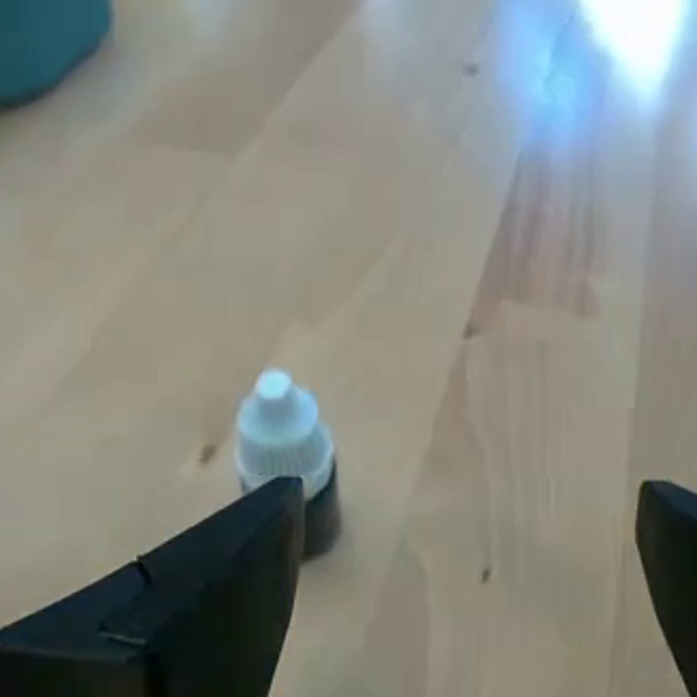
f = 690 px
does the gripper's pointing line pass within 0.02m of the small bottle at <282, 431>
No
